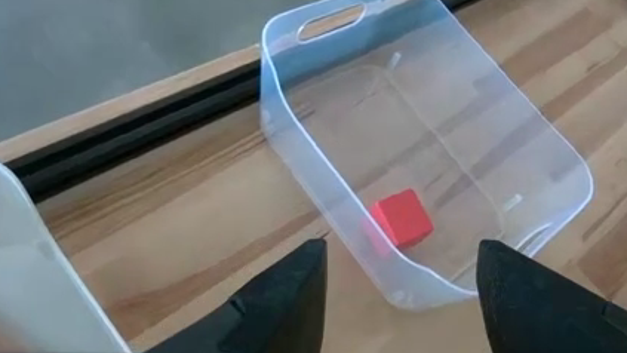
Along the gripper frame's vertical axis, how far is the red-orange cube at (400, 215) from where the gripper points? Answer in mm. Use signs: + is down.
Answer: 69
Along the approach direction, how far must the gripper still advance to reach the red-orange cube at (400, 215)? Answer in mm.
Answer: 181
